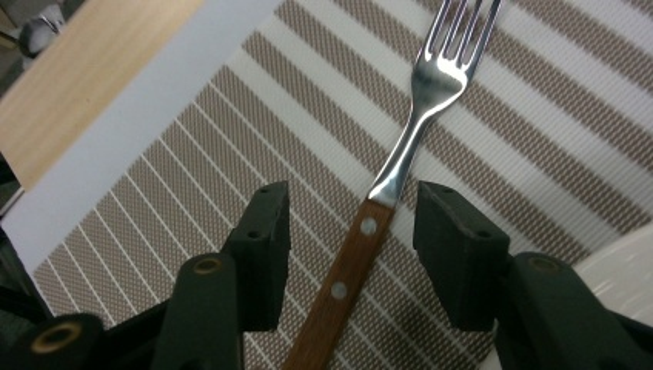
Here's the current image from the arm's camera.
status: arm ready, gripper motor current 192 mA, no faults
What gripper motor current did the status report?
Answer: The gripper motor current was reported as 192 mA.
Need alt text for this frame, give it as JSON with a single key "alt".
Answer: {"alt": "Black gripper fingers on either side of a wooden-handled fork on a striped placemat"}
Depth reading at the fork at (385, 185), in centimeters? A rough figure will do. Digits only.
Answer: 14
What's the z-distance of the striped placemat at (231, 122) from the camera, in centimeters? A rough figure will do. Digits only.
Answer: 16
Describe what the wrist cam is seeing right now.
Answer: A fork with a wooden handle and metal tines lies diagonally on a brown and white striped placemat, between two black gripper fingers. Part of a pale, rounded object shows at the lower right. A light wood surface and some dark clutter are visible at the upper left.
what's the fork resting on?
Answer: the striped placemat
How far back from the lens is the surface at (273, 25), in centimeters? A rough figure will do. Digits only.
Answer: 17
